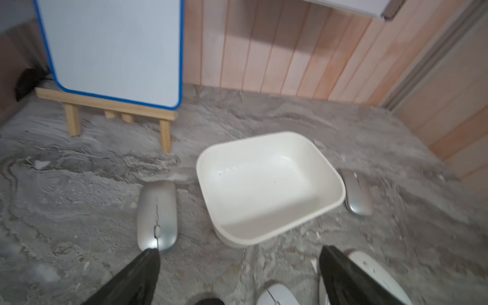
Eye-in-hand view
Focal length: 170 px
What's the sideways correction so the jaws line up with the white mouse @ (277, 294)? Roughly is fine. 5 cm right
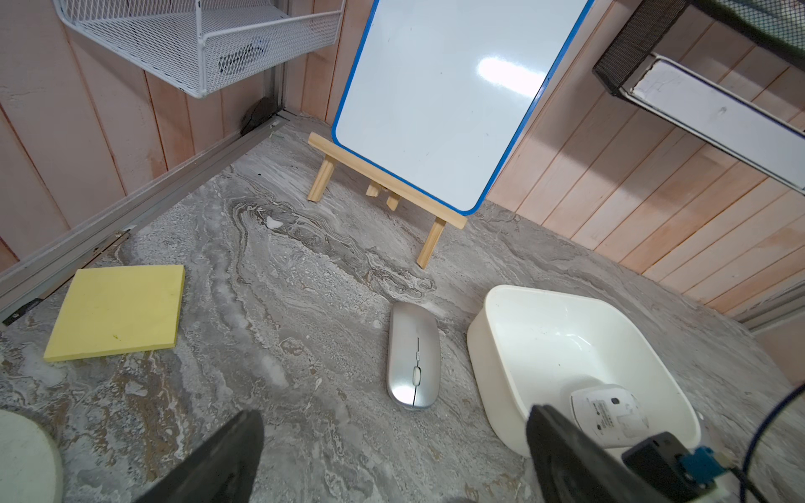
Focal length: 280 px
What's the sideways correction so the jaws line up with the mouse? Roughly is fine. 2 cm right
